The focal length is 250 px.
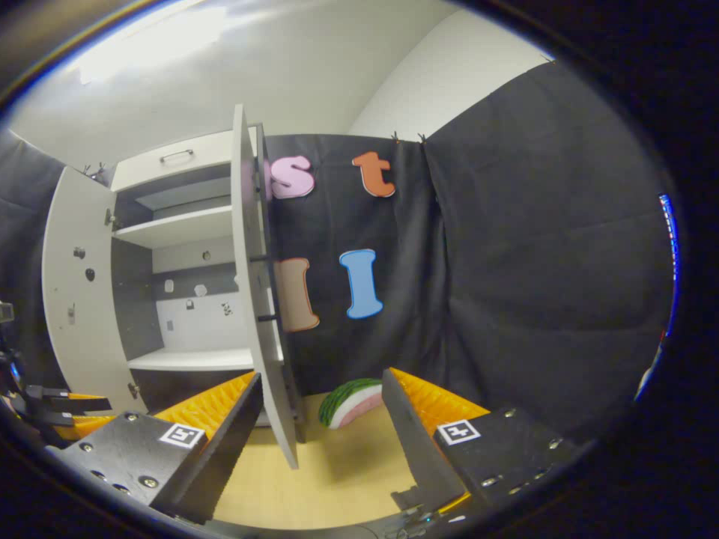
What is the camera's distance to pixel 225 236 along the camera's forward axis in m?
0.754

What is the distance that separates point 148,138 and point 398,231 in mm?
2610

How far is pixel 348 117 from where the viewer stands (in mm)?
2209

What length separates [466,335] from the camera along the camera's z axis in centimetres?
100.7

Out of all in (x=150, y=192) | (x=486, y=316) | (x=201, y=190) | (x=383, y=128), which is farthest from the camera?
(x=383, y=128)

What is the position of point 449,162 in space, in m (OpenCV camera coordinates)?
(0.475, -0.604, 1.040)

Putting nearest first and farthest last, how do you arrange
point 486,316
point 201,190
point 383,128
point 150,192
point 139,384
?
point 139,384 < point 150,192 < point 201,190 < point 486,316 < point 383,128

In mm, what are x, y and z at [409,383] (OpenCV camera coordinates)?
(33, 77, 129)

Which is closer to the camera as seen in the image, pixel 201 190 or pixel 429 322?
pixel 201 190

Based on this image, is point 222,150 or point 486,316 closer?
point 222,150

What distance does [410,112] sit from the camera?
4.431 feet

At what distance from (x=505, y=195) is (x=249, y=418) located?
104.3 centimetres

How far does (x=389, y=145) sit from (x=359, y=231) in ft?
1.997

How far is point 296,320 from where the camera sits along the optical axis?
0.889 m

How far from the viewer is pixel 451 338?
3.595 ft

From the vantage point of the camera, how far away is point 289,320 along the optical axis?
878mm

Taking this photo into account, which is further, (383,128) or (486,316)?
(383,128)

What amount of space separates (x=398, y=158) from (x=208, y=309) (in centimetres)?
118.3

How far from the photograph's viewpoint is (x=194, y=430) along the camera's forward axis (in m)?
0.055

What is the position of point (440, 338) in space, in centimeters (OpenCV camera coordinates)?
(41.5, 38.2, 110.7)

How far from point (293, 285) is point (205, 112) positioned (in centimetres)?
218.1

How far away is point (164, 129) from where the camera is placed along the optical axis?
4.442 ft

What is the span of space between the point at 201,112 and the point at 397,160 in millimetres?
1961
